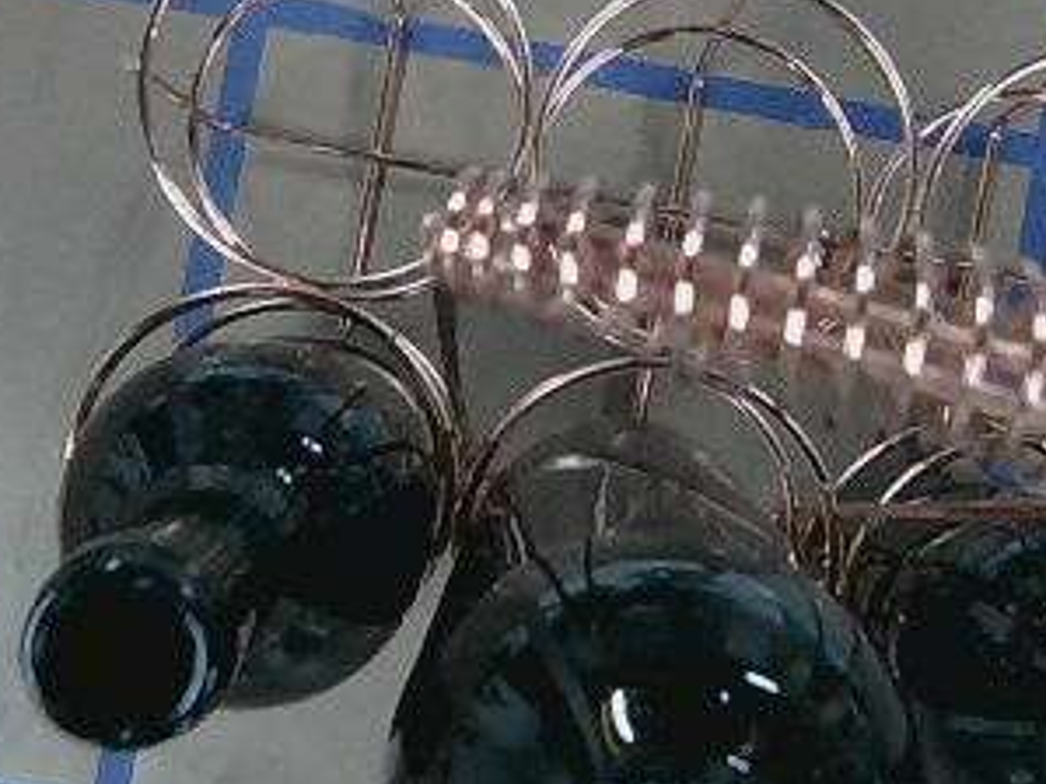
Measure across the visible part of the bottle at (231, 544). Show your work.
Physical size ≈ 7.1 cm
Opposite edges: (60, 502), (413, 590)
Apparent size = √((413 - 60)² + (590 - 502)²) = 364 px
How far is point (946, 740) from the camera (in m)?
0.308
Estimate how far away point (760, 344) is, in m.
0.145
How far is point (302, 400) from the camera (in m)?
0.295
